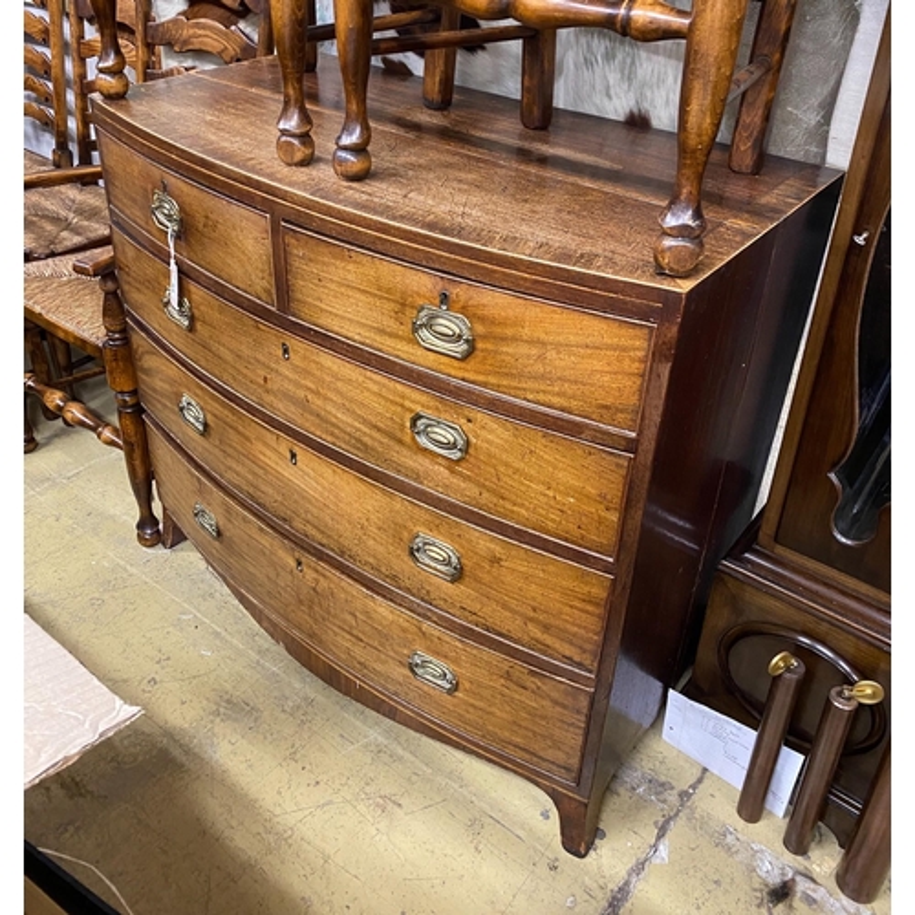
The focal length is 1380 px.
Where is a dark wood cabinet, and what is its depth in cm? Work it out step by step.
Position in the image: (824, 500)
Endpoints: (840, 840), (884, 33)
Size in pixels = √((884 − 840)² + (840 − 33)²) = 808 px
Real size ≈ 119.4 cm
Distance from the camera = focal length × real size / size in pixels = 1380 × 119.4 / 808 = 203.9 cm
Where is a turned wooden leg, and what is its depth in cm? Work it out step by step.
Position in the image: (127, 409)
Endpoints: (108, 273), (152, 544)
Size in pixels = √((152 − 108)² + (544 − 273)²) = 275 px
Real size ≈ 50.6 cm
Distance from the camera = focal length × real size / size in pixels = 1380 × 50.6 / 275 = 253.9 cm
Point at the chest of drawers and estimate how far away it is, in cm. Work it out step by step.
Position in the image: (456, 399)
Endpoints: (138, 86), (692, 635)
Size in pixels = √((692 − 138)² + (635 − 86)²) = 780 px
Real size ≈ 110.5 cm
Distance from the camera = focal length × real size / size in pixels = 1380 × 110.5 / 780 = 195.5 cm
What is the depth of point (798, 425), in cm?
200.7
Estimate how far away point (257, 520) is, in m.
2.258
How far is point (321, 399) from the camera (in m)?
1.991
